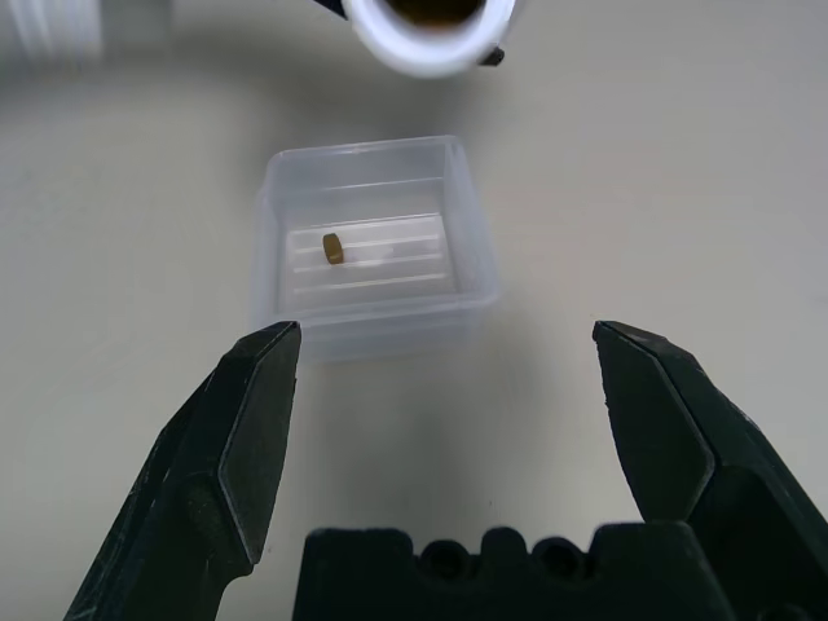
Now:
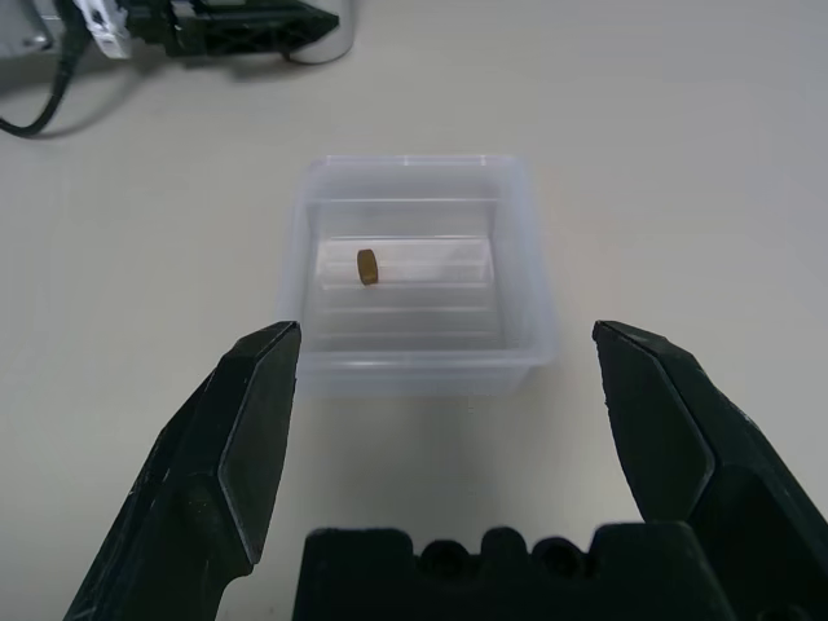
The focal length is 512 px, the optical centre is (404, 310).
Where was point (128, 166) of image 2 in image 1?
[101, 181]
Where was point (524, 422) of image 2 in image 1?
[484, 369]
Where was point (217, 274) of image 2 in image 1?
[195, 270]
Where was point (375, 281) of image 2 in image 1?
[341, 261]
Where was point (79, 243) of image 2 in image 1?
[62, 255]
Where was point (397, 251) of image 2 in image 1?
[359, 233]
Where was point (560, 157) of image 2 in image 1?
[501, 135]
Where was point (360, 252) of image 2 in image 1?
[325, 237]
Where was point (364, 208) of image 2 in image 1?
[325, 198]
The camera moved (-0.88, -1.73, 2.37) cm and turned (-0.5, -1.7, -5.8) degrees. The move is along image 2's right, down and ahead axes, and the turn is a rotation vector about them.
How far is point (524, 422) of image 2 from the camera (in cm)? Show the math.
Same point in image 1: (484, 369)
Lens distortion: small
Corrected for the turn = (484, 369) rotated by (0.5, 1.7, 5.8) degrees = (493, 373)
Shift in y = 373 - 422 = -49 px
Pixels from centre = 373 - 310 = 63 px
Depth = (focal length · move down - pixels from centre · move ahead) / shift = (512 · (-1.73) - 63 · 2.37) / (-49) = (-885.76 - 149.31) / (-49) = -1035.07 / (-49) = 21.1 cm
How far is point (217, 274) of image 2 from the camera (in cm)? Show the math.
Same point in image 1: (195, 270)
Lens distortion: small
Corrected for the turn = (195, 270) rotated by (0.5, 1.7, 5.8) degrees = (218, 246)
Shift in y = 246 - 274 = -28 px
Pixels from centre = 246 - 310 = -64 px
Depth = (focal length · move down - pixels from centre · move ahead) / shift = (512 · (-1.73) - (-64) · 2.37) / (-28) = (-885.76 - (-151.68)) / (-28) = -734.08 / (-28) = 26.2 cm
